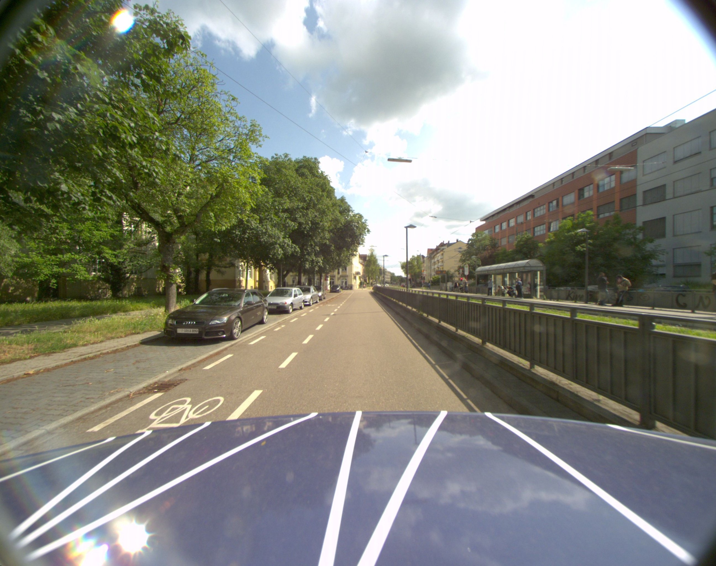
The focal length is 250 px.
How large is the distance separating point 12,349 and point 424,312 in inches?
443

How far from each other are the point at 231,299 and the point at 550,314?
50.6ft

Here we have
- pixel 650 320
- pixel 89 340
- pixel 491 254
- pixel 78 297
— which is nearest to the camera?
pixel 89 340

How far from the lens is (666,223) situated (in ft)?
106

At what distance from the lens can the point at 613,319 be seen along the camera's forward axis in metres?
11.4

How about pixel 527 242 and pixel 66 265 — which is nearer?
pixel 66 265

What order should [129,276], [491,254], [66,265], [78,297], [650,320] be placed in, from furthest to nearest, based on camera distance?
1. [491,254]
2. [129,276]
3. [78,297]
4. [66,265]
5. [650,320]

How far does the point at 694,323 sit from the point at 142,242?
3695 cm

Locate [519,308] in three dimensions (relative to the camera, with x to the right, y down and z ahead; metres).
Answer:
(10.32, 1.44, 16.19)

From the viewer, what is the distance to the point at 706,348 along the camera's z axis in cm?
618

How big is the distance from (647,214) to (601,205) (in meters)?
7.56

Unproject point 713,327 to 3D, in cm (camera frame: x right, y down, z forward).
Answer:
(1149, 135, 816)

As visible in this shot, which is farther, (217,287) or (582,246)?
(217,287)

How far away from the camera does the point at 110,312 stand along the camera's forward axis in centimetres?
1155

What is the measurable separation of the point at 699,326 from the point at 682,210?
37.3 meters

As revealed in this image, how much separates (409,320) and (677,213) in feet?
144

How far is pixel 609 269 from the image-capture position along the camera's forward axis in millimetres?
26824

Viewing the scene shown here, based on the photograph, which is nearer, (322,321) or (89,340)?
(89,340)

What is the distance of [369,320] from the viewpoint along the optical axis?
11.7 metres

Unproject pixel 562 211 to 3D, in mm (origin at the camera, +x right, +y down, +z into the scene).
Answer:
(39580, -14440, 49069)

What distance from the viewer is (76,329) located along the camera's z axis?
7.82 m

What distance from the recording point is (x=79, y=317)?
10.4m

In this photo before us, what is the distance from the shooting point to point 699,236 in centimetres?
2917
